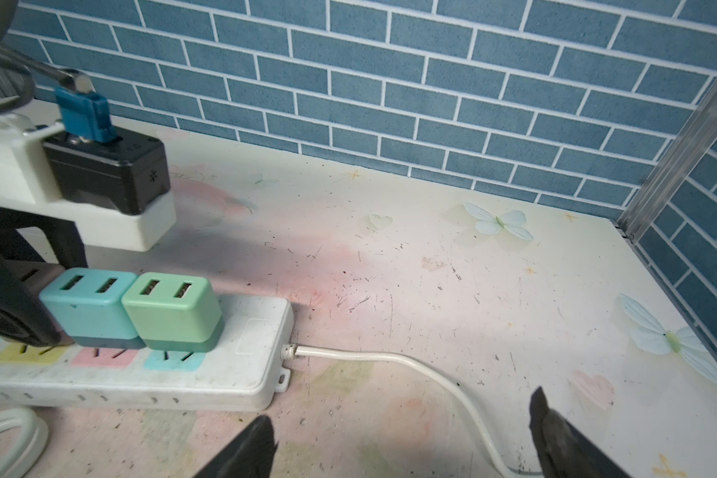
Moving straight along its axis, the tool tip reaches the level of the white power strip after 7.4 cm.
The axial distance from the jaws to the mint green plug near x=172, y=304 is 7.8 cm.
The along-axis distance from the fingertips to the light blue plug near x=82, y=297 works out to 7.7 cm.
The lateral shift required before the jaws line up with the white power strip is 11.0 cm to the left.
